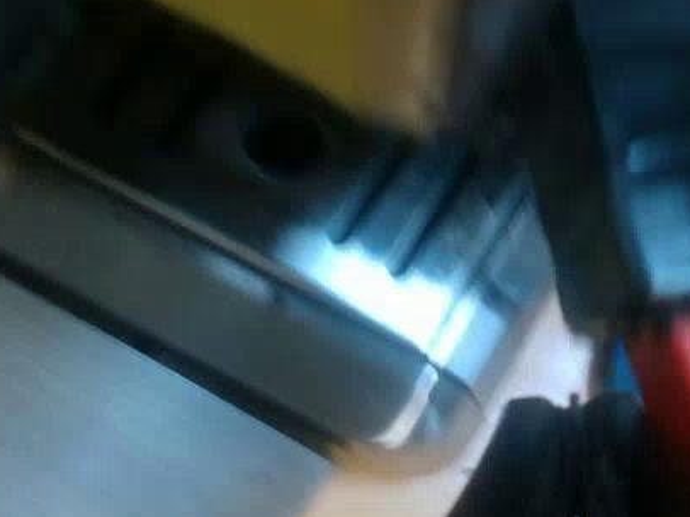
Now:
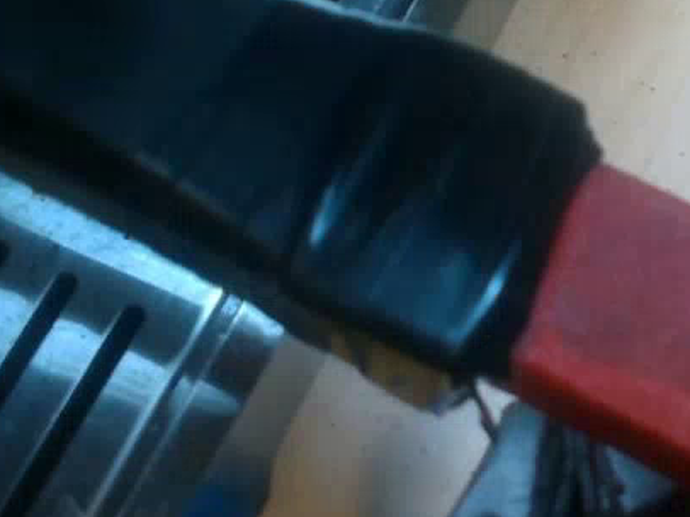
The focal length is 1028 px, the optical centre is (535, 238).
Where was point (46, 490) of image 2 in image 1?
[475, 173]
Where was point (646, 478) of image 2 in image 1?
on the gripper
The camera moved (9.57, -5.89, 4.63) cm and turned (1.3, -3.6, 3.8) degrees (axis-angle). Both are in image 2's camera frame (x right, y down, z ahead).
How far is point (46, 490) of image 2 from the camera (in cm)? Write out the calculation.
Same point in image 1: (475, 173)
Lens distortion: small
With the camera's turn undone = (475, 173) rotated by (-1.3, 3.6, -3.8) degrees = (536, 198)
Parallax in x = 536 - 46 = 490 px
Pixels from centre = 536 - 535 = 1 px
Depth = (focal length * move right - pixels from centre * move ahead) / parallax = (1028 * 9.57 - 1 * 4.63) / 490 = (9837.96 - 4.63) / 490 = 9833.33 / 490 = 20.1 cm
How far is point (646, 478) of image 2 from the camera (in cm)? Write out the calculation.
Same point in image 1: it moves with the camera, so can't triangulate
Depth ≈ 9.4 cm
